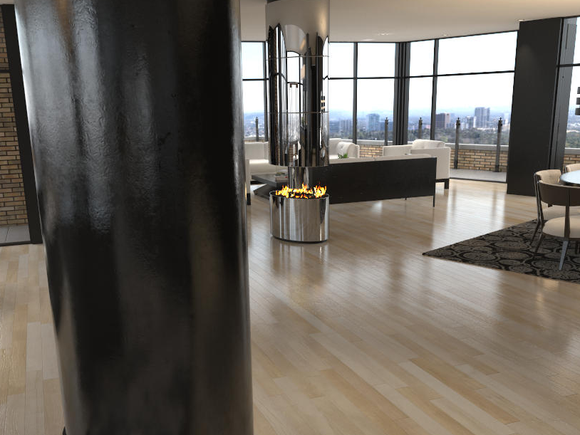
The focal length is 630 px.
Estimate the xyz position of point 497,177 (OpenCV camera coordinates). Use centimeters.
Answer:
(398, -75, 1238)

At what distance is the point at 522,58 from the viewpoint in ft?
34.2

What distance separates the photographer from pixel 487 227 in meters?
8.13

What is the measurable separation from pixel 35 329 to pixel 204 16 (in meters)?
3.37

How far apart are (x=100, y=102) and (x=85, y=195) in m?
0.33

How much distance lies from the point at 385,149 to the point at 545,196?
6043 mm

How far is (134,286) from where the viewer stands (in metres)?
2.20

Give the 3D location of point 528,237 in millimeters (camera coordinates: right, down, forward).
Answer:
(2767, 240, 7444)

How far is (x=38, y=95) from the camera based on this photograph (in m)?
2.24

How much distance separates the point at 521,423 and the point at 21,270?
5.09m

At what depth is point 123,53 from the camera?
206 centimetres

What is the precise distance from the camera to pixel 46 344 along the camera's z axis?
4305 mm

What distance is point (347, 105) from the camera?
13.3 metres

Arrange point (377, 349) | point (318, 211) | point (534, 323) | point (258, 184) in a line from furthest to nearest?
point (258, 184), point (318, 211), point (534, 323), point (377, 349)

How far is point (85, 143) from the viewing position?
7.06ft

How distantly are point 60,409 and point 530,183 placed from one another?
9.03 m

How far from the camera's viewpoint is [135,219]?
2.16 m

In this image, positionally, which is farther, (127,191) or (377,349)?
(377,349)

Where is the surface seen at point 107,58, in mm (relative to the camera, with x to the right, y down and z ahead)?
(-594, -514, 2071)

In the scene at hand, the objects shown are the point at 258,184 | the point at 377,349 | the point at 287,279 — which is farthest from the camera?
the point at 258,184

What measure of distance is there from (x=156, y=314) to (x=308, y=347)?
2156 millimetres

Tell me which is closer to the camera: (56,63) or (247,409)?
(56,63)

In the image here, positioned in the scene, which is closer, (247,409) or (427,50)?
(247,409)
